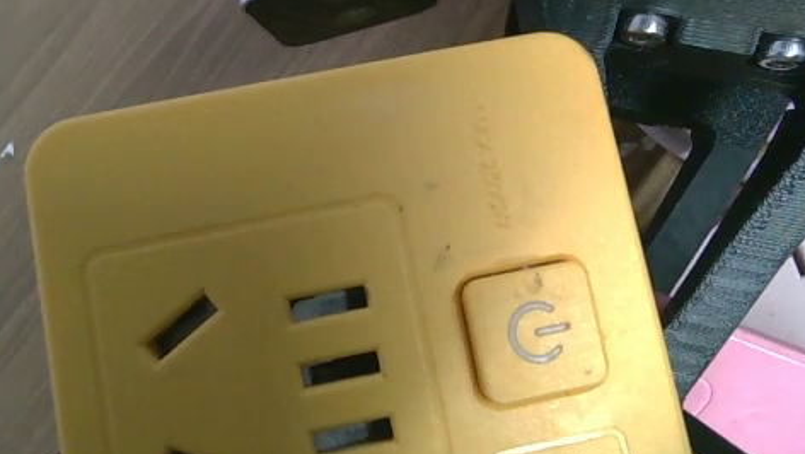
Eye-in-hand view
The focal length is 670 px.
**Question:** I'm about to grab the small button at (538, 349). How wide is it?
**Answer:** Around 0.013 metres

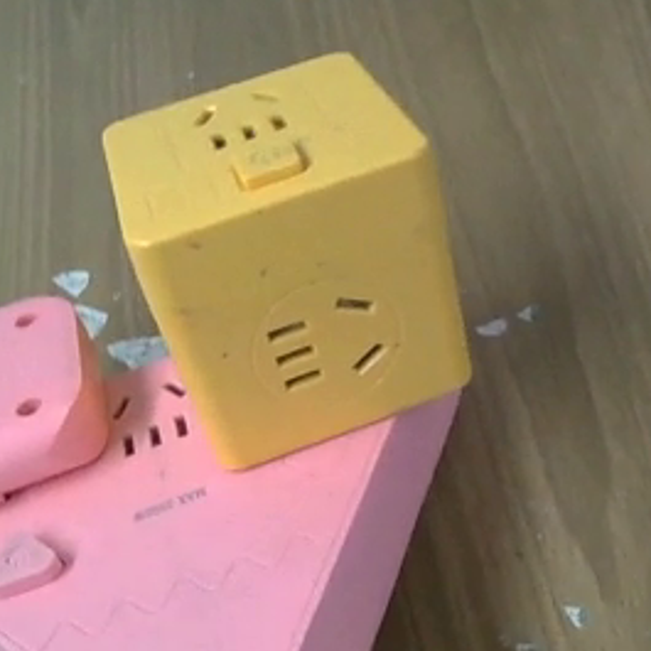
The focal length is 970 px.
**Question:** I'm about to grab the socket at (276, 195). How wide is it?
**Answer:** Around 0.057 metres

